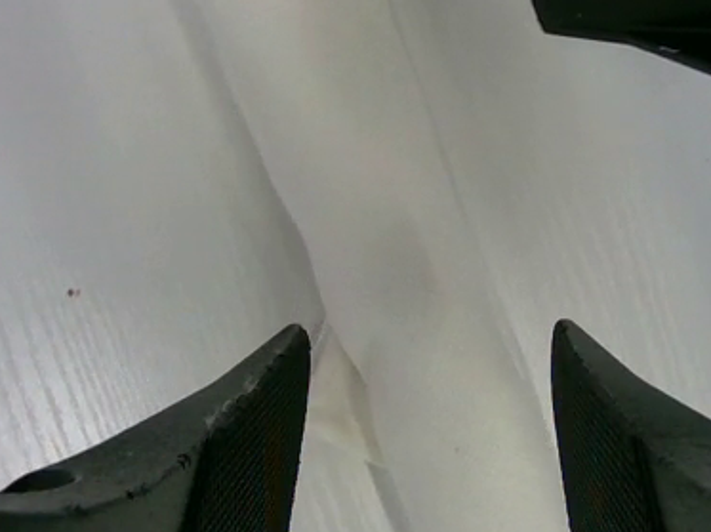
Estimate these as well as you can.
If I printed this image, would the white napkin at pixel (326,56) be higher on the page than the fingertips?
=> yes
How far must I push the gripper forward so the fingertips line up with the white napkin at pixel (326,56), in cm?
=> 10.5
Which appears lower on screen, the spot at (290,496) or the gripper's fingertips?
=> the spot at (290,496)
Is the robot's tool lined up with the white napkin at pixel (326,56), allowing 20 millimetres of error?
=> no
